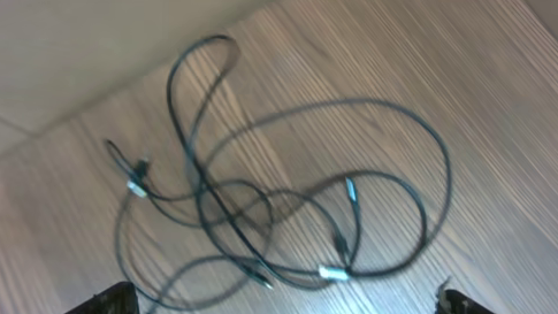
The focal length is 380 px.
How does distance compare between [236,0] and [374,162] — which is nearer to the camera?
[374,162]

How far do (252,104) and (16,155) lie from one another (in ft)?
0.939

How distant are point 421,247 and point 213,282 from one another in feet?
0.770

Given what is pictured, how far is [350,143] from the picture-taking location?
17.35 inches

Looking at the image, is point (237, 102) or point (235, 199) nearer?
point (235, 199)

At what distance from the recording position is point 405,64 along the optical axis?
1.517 ft

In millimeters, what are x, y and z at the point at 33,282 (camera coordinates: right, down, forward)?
(-272, 140, 415)

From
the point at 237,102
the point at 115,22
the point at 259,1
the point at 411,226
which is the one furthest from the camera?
the point at 259,1

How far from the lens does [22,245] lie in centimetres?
42.6

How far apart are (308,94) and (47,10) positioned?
272 mm

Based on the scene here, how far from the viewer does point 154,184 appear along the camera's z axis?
43.7 cm

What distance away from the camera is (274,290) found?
1.325 ft

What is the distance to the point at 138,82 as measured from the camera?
468 mm

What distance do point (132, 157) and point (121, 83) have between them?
0.095 meters

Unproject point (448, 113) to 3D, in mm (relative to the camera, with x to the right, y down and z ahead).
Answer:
(204, -53, 446)

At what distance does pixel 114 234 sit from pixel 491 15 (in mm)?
535

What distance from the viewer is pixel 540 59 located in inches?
18.05

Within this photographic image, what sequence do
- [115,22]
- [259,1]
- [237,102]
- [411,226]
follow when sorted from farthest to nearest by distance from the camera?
[259,1] > [237,102] > [411,226] > [115,22]

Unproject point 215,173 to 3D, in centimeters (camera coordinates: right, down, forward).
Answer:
(-7.3, 1.9, 43.8)

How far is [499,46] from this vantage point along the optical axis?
46.4 centimetres

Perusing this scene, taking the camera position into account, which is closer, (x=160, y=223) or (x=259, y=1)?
(x=160, y=223)

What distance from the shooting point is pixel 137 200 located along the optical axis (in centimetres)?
43.3

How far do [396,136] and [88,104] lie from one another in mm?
374
